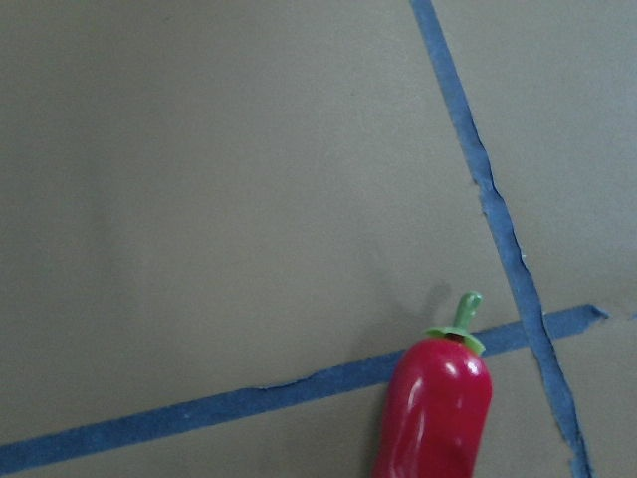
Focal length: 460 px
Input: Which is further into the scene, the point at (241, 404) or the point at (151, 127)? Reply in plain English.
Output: Given the point at (241, 404) and the point at (151, 127), the farther one from the lens is the point at (151, 127).
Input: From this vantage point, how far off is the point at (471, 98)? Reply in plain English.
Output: From where the picture was taken, the point at (471, 98) is about 20.4 centimeters away.
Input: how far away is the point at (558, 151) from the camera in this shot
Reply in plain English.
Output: Relative to the camera, the point at (558, 151) sits at a depth of 19.9 centimeters.
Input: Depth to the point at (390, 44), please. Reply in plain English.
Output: The point at (390, 44) lies at roughly 21.0 centimeters from the camera.
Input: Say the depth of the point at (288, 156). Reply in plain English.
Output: The photo places the point at (288, 156) at a depth of 19.4 centimeters.
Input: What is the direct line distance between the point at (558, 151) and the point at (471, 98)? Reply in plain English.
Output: Measured point to point, the point at (558, 151) and the point at (471, 98) are 4.4 centimeters apart.
